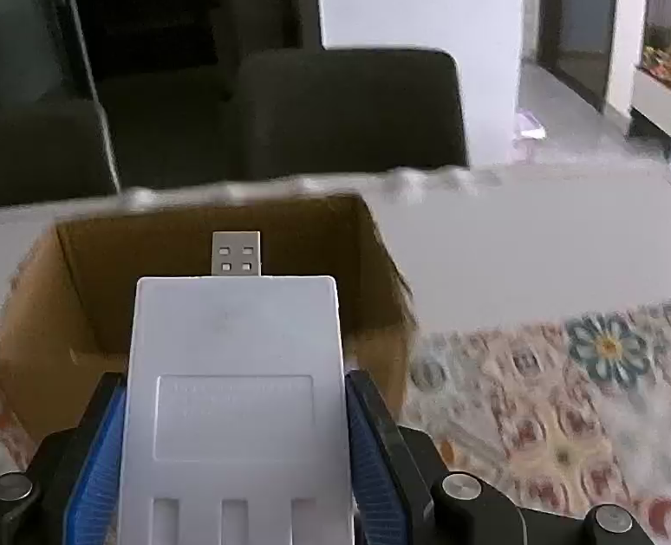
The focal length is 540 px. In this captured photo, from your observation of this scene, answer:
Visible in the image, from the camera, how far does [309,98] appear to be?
0.821 m

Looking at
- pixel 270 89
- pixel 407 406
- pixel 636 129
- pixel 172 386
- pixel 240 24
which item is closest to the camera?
pixel 172 386

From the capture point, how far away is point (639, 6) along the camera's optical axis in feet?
7.059

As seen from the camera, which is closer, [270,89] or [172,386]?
[172,386]

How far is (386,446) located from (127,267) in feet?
1.087

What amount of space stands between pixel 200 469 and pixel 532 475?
1.098ft

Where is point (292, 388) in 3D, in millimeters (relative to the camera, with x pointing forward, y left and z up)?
(111, 9, -25)

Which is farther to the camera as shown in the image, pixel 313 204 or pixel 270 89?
pixel 270 89

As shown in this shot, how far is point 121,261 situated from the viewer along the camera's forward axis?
1.230 feet

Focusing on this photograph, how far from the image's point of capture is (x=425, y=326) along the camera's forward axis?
0.487 meters

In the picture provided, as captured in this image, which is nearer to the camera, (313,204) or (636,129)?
(313,204)

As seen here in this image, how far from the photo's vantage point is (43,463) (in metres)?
0.080

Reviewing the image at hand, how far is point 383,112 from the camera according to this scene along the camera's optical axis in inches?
32.66

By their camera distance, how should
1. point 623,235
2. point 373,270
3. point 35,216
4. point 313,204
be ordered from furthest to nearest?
point 35,216
point 623,235
point 313,204
point 373,270

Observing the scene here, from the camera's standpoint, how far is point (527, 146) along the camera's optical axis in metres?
1.944

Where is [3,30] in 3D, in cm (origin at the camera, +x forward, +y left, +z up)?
(129.8, 100.4, 75.9)

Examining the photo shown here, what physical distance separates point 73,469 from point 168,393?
3.2cm

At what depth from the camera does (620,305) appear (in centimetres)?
49.6

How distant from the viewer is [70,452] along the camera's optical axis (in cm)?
8.1

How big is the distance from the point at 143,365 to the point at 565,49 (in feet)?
13.144

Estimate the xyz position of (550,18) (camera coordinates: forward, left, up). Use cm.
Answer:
(323.1, -158.3, 171.4)

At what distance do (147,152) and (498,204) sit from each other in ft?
6.718

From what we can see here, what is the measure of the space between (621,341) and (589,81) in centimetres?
322.0
